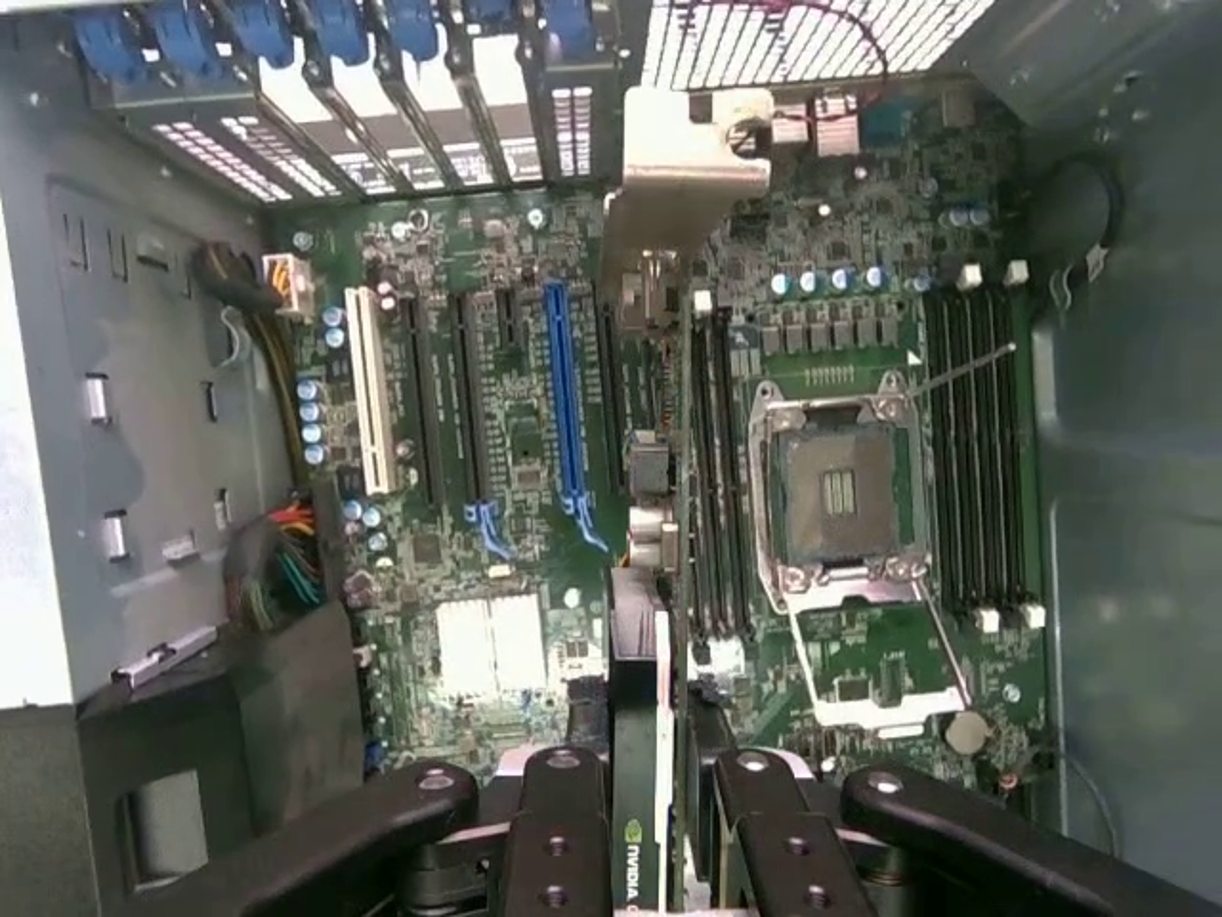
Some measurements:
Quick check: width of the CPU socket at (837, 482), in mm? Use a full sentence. The width of the CPU socket at (837, 482) is 77 mm.
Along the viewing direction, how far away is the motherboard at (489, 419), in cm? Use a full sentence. Seen from the camera, the motherboard at (489, 419) lies at a depth of 32.8 cm.
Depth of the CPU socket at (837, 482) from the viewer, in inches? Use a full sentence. The camera is separated from the CPU socket at (837, 482) by 13.1 in.
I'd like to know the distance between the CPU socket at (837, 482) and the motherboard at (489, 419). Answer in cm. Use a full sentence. Going straight from the CPU socket at (837, 482) to the motherboard at (489, 419) covers 15.5 cm.
